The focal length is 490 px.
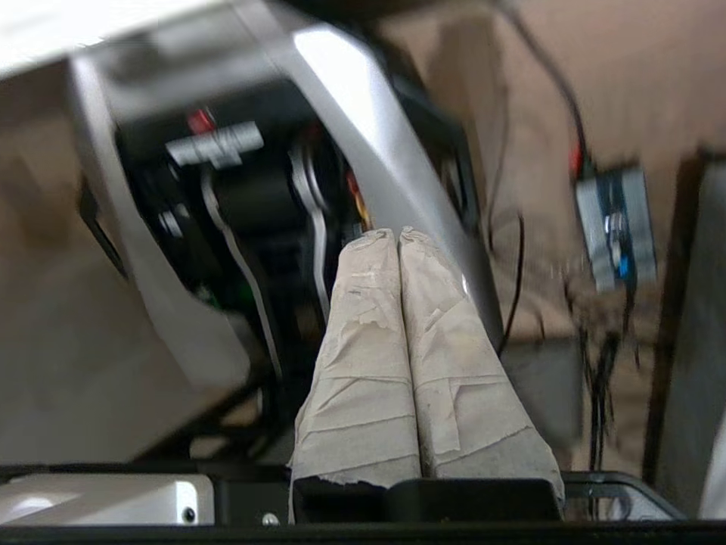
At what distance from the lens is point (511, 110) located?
29.47 inches

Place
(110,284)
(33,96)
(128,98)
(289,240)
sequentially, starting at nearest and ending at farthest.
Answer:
(128,98) → (289,240) → (33,96) → (110,284)

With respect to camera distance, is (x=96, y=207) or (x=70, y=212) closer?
(x=96, y=207)

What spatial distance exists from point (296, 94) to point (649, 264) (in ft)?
2.21

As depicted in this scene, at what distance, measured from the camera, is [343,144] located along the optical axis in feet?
1.86

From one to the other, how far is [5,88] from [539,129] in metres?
0.95

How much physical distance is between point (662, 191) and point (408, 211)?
1.512 ft

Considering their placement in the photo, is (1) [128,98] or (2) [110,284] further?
(2) [110,284]

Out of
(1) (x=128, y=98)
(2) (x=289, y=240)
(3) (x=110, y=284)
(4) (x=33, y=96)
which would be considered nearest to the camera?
(1) (x=128, y=98)

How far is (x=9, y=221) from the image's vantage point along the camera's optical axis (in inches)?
42.84

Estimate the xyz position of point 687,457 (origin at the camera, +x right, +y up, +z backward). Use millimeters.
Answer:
(534, -305, -808)

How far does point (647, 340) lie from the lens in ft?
3.04

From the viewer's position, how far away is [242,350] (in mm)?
830

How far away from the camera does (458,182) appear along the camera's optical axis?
0.60 m

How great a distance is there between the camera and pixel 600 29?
663mm

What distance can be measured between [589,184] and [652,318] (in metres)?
0.30

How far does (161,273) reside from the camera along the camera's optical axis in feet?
2.47

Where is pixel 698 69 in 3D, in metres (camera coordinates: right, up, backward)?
(0.459, 0.278, -0.672)

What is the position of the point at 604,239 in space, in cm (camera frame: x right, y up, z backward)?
(41.3, 5.6, -84.0)

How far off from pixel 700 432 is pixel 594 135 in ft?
1.58

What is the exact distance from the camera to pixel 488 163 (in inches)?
31.68

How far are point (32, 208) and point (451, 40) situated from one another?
942 mm

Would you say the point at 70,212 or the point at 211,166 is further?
the point at 70,212
